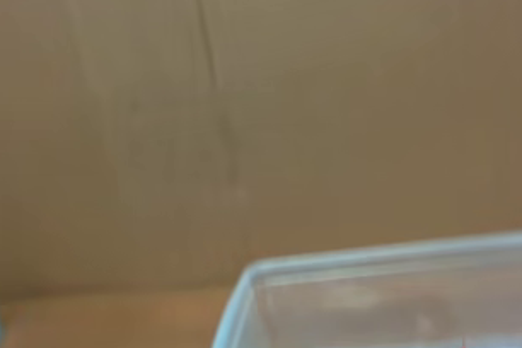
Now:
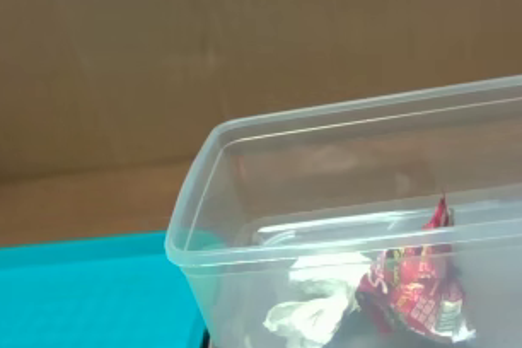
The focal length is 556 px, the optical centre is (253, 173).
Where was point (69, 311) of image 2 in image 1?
out of view
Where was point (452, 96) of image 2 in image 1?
[469, 248]
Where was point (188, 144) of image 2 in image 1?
[215, 271]
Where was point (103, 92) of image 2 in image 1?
[137, 219]
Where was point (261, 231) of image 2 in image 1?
out of view
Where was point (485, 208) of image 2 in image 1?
out of view
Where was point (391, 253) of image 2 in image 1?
out of view
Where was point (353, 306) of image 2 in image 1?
out of view
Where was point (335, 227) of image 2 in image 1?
out of view
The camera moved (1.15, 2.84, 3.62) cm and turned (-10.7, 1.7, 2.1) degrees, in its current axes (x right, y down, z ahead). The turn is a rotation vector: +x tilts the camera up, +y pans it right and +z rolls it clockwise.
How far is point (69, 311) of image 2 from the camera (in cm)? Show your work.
Same point in image 1: out of view, so can't triangulate
Depth ≈ 43.4 cm
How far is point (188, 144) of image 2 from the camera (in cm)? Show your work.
Same point in image 1: (215, 271)
Lens distortion: small
Corrected for the turn = (215, 271) rotated by (10.7, -1.7, -2.1) degrees = (201, 168)
Shift in y = 168 − 144 = 24 px
Pixels from centre = 168 − 173 = -5 px
Depth = (focal length × move down − pixels from centre × move ahead) / shift = (556 × 2.84 − (-5) × 3.62) / 24 = (1579.04 − (-18.1)) / 24 = 1597.14 / 24 = 66.5 cm
